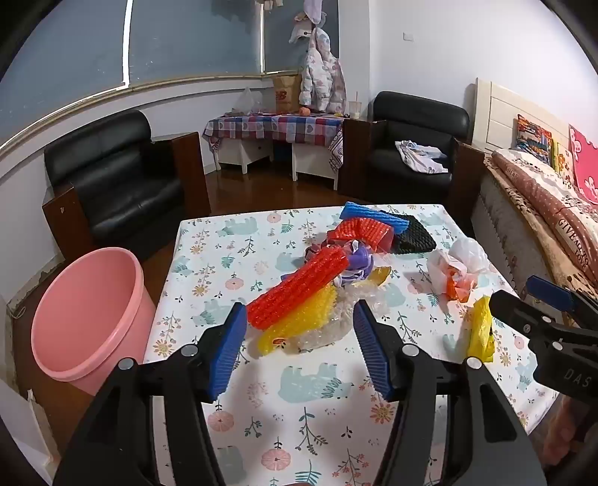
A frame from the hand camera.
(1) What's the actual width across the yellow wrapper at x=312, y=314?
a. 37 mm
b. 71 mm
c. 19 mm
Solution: c
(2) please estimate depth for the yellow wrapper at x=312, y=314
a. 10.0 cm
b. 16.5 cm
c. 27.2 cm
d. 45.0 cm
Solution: b
